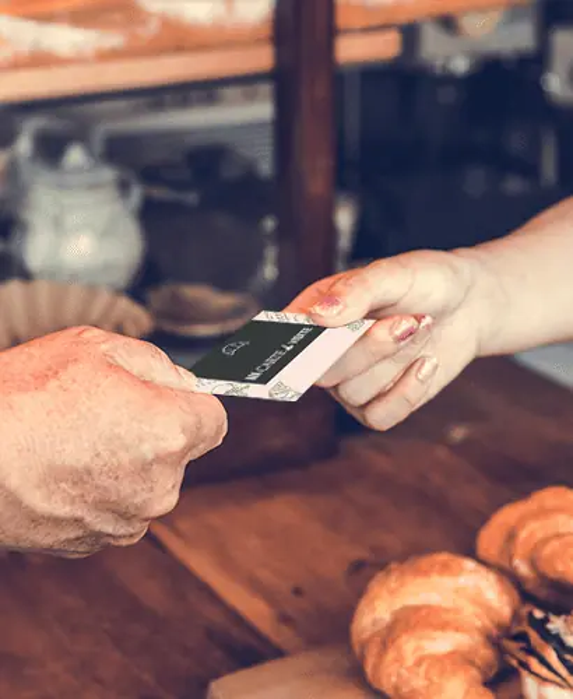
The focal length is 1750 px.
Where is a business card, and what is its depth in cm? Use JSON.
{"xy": [276, 357], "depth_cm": 87.0}
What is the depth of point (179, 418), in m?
0.824
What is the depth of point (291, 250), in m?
1.231
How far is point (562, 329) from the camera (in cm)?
107.2
